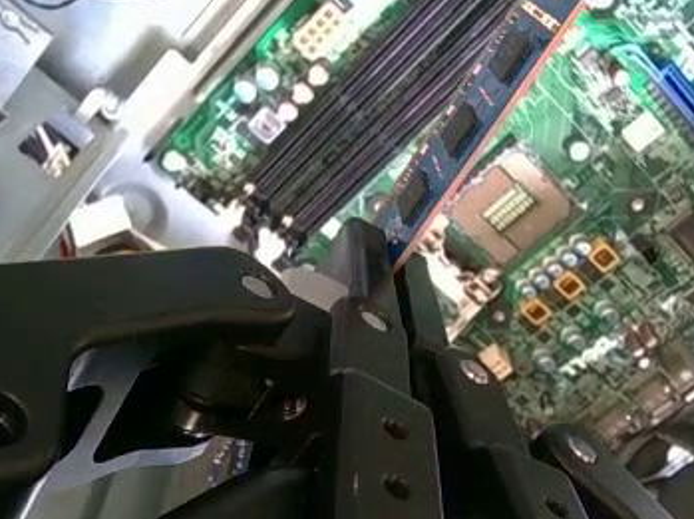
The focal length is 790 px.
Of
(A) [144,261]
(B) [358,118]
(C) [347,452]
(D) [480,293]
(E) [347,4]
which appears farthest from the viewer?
(D) [480,293]

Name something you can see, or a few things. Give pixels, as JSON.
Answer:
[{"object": "ram", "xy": [476, 106]}]

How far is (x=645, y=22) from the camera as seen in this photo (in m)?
0.29

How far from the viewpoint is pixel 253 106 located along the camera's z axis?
0.30 m

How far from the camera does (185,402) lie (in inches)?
4.19

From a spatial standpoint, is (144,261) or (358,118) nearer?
(144,261)

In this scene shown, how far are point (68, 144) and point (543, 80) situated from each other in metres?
0.18

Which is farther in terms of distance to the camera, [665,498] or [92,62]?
[92,62]

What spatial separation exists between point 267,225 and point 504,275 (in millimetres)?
103

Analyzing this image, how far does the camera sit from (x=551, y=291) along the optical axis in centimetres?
34.3

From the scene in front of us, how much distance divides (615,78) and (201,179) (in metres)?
0.17

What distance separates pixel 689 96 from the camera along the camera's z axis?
30.4 centimetres

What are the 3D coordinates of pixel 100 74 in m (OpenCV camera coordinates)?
(-0.097, -0.073, 0.313)

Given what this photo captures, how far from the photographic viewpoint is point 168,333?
9.4cm

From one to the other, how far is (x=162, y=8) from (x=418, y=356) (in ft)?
0.73

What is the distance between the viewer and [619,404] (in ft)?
1.22

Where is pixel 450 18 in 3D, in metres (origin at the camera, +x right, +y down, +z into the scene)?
(0.037, -0.086, 0.286)

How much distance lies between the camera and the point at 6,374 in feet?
0.24
